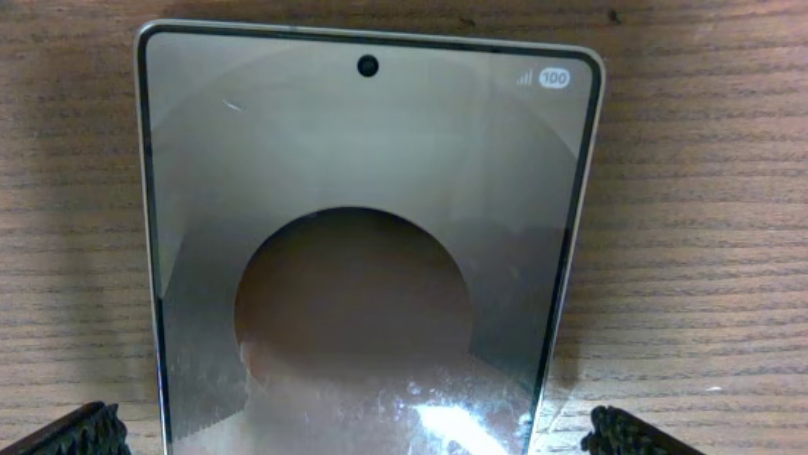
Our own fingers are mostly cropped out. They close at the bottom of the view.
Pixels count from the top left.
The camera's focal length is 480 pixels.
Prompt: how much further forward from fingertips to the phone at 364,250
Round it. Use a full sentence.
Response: Moving straight along its axis, the tool tip reaches the level of the phone at 364,250 after 1 centimeter.

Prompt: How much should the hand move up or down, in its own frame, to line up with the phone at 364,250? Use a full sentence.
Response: The up/down move of the end effector in its own frame that lines it up with the phone at 364,250 is 3.6 centimeters up.

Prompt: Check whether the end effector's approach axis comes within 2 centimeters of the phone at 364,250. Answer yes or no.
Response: No

